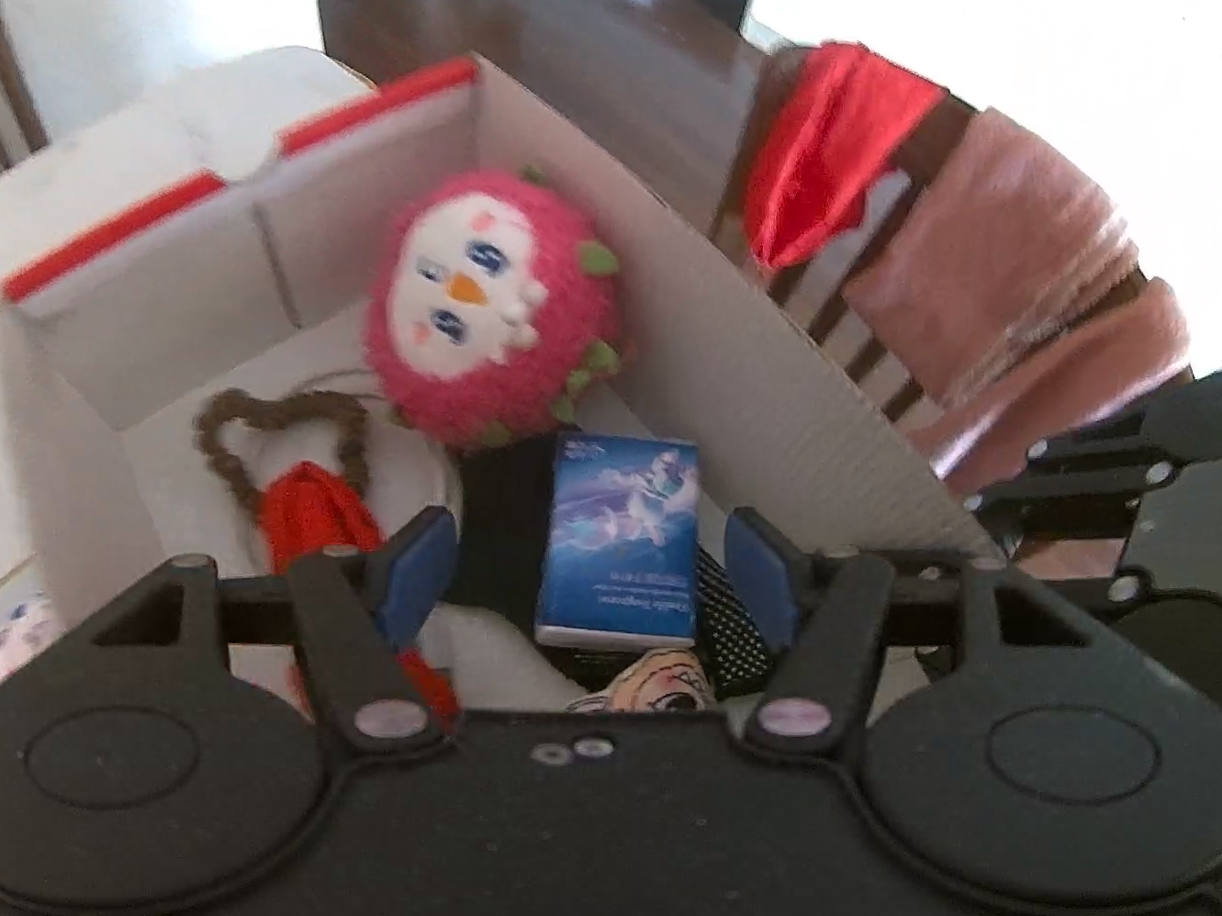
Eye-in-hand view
Sliding a ruler held flat across the picture from its bottom edge upward, which of the pink plush toy or the blue tissue pack does the ruler reach first? the blue tissue pack
If the red cloth at pixel (316, 518) slid sideways at a constant speed, which way, left or right, would get it out of the photo later? right
